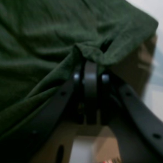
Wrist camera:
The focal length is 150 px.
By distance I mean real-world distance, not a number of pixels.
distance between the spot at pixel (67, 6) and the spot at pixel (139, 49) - 0.086m.
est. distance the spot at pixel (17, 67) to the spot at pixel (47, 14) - 0.068m.
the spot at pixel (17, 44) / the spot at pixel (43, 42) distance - 0.038m.
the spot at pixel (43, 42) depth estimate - 0.170m.
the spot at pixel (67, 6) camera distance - 0.160m.
